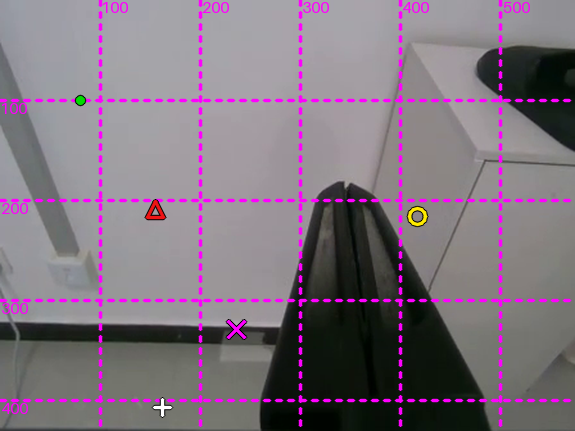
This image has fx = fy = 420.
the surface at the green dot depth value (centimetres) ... 68
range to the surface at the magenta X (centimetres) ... 106
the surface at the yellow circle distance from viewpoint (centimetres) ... 55
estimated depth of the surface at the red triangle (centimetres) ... 82
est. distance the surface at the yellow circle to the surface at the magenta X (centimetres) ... 66
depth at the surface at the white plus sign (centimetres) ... 99
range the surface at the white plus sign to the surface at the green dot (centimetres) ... 70
